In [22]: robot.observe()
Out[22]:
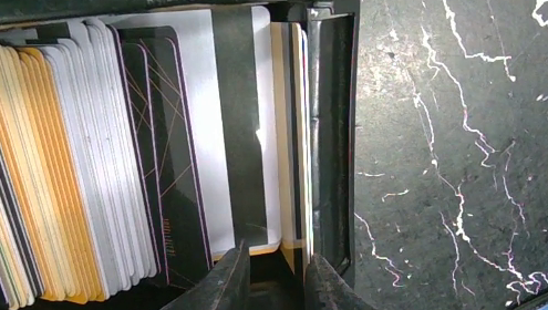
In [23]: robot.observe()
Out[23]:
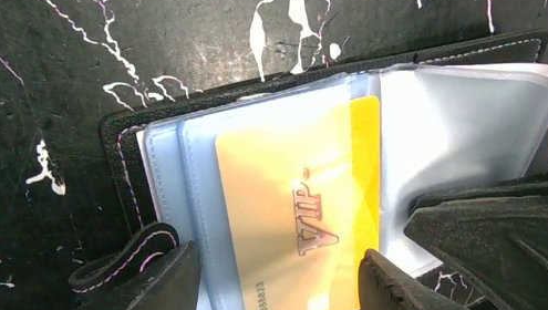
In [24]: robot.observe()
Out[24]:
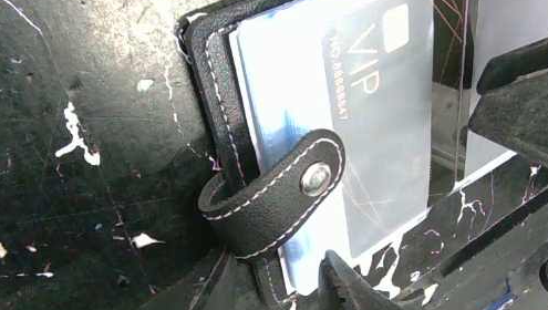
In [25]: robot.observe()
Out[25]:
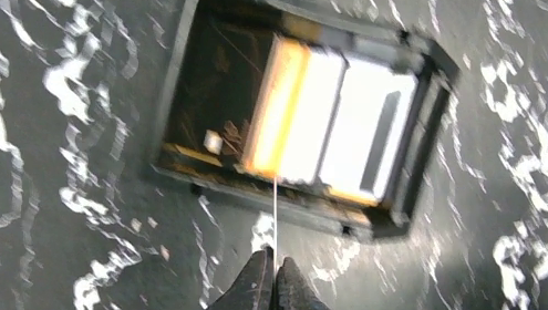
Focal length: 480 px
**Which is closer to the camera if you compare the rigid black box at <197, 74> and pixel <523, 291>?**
the rigid black box at <197, 74>

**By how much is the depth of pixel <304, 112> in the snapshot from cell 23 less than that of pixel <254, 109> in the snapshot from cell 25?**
17.6 centimetres

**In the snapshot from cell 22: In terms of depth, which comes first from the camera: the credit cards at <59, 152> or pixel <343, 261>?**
the credit cards at <59, 152>

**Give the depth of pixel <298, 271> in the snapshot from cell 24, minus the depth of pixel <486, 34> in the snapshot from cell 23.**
-2.6 centimetres

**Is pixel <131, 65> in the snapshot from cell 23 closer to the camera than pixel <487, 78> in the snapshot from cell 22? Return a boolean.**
true

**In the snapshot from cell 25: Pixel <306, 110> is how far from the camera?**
about 32.5 centimetres

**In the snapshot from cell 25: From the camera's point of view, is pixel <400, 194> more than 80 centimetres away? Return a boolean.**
false

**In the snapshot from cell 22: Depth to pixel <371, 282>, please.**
about 22.7 centimetres

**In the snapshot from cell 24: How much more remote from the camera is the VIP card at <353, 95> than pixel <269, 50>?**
about 2.0 centimetres

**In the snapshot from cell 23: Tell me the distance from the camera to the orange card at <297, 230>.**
about 15.7 centimetres

